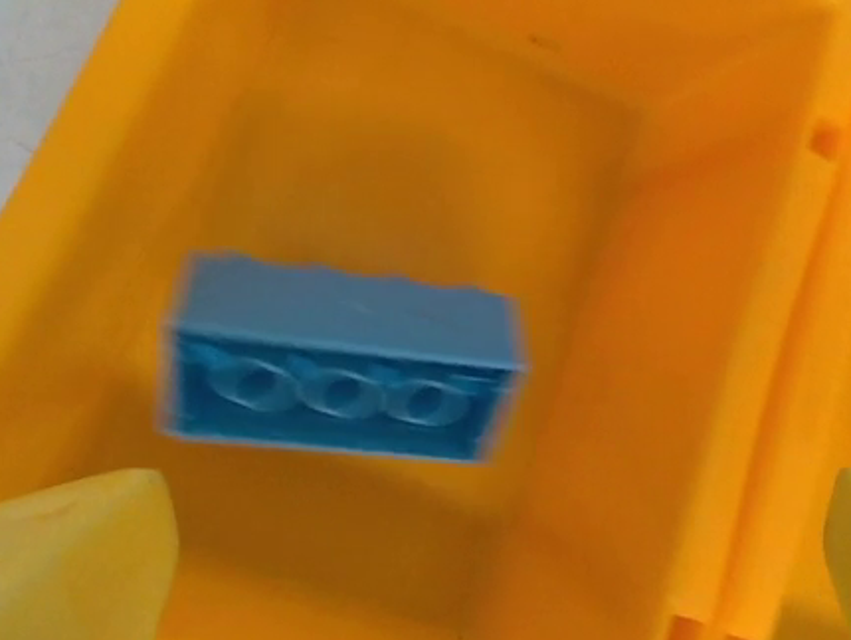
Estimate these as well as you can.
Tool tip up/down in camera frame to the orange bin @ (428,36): Up.
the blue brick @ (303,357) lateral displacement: Left by 3.6 cm.
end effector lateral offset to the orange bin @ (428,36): Left by 1.7 cm.
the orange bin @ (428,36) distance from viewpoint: 19.9 cm.
